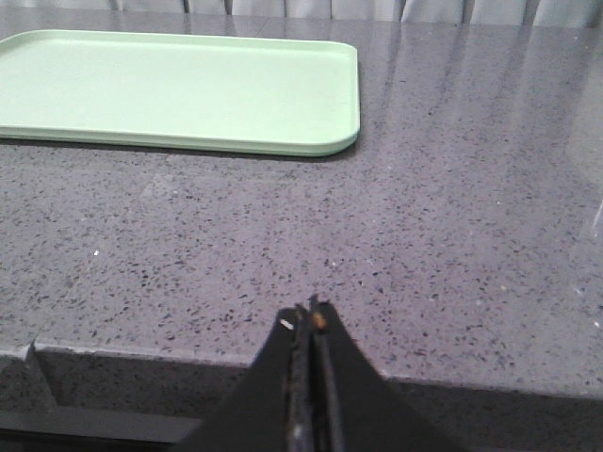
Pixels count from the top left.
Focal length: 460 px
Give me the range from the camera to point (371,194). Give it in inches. It's roughly 10.8 in from the lens.
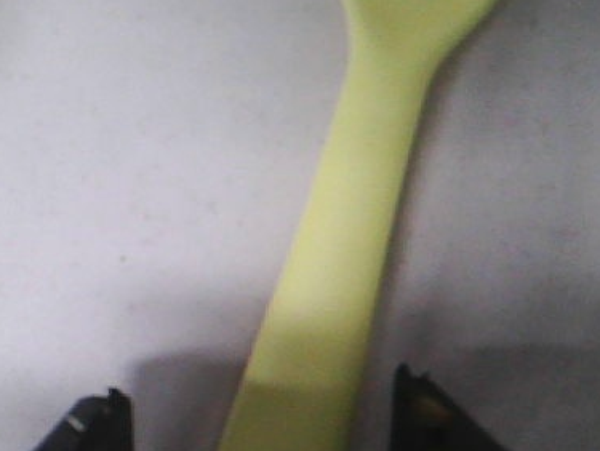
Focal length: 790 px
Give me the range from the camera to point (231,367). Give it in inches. It's roughly 5.0 in from the lens.
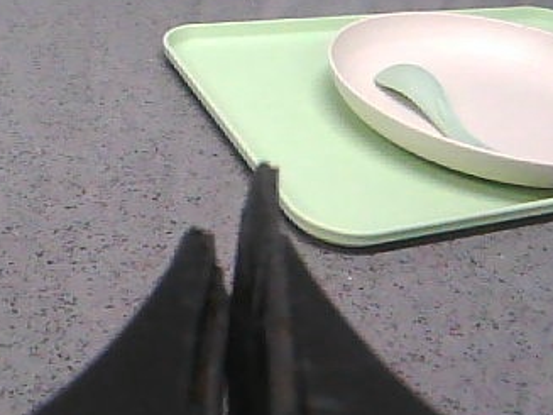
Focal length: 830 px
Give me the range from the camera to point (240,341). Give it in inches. It's roughly 4.3 in from the lens.
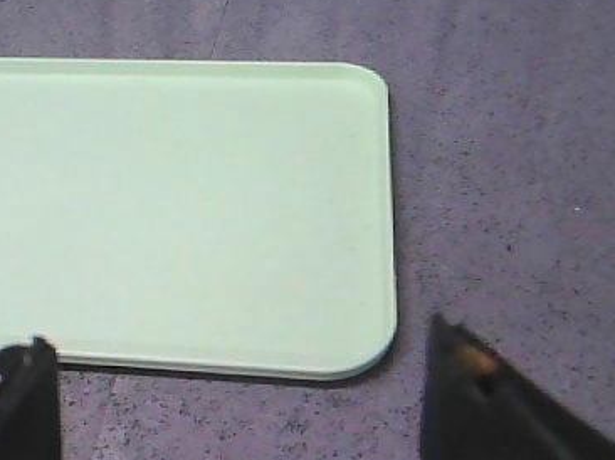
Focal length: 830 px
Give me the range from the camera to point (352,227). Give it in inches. It's roughly 17.7 in from the lens.
